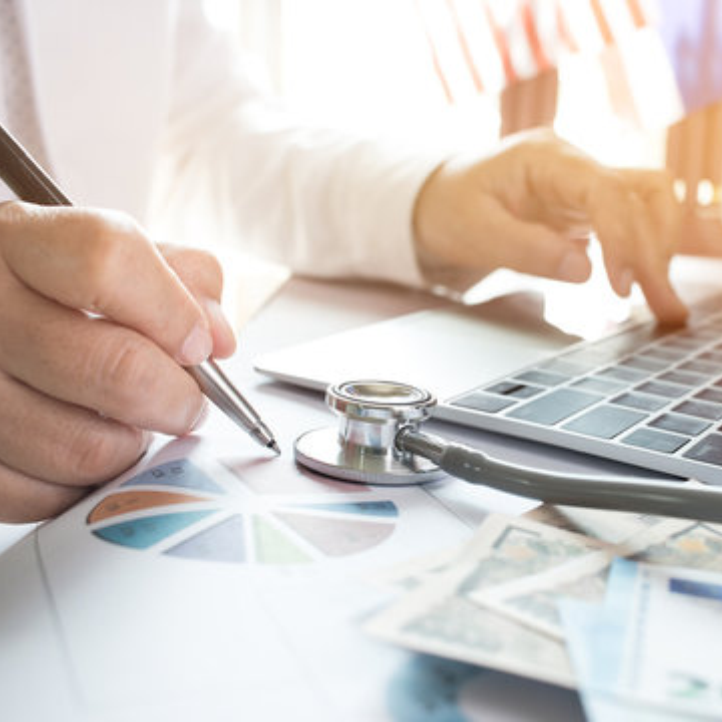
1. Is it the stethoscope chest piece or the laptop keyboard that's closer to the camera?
the stethoscope chest piece
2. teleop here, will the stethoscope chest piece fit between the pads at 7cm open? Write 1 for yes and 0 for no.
1
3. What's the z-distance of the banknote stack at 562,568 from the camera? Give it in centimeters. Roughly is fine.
around 38cm
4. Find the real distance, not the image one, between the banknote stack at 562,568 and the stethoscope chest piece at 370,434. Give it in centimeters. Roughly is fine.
around 9cm
